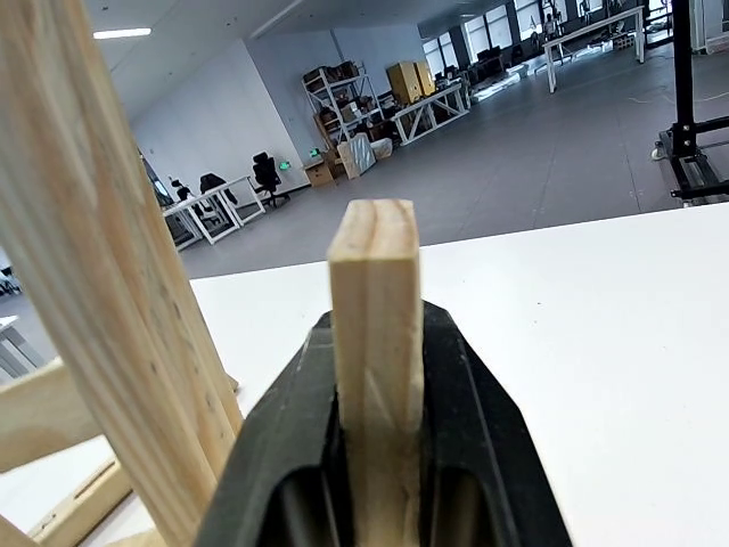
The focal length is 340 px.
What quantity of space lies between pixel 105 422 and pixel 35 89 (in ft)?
0.24

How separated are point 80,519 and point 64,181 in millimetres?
278

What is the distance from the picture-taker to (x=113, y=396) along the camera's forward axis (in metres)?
0.08

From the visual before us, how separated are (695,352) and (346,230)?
8.38 inches

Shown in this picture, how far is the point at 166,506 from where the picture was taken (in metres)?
0.09

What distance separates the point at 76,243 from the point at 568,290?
280 millimetres

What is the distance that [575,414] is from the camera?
180 mm

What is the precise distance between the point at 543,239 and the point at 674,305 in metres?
0.14

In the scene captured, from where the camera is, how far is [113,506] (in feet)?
0.81

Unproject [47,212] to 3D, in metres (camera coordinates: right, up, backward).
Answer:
(-0.066, 0.016, -0.069)

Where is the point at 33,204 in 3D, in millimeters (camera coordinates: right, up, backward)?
(-68, 17, -68)

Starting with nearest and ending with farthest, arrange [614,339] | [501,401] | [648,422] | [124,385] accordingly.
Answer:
1. [501,401]
2. [124,385]
3. [648,422]
4. [614,339]

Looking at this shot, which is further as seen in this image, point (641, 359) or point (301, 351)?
point (641, 359)

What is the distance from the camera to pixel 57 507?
0.24 m

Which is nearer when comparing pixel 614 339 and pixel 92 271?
pixel 92 271

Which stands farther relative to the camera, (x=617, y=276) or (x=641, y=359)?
(x=617, y=276)

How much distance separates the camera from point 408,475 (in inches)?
2.47

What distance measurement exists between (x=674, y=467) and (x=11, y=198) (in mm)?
229

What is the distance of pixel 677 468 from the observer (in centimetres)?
14.2

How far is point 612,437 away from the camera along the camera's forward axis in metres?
0.16

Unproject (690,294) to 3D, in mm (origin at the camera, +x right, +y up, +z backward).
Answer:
(193, -2, -213)

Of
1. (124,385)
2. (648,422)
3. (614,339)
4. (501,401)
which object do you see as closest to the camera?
(501,401)

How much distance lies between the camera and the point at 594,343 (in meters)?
0.21
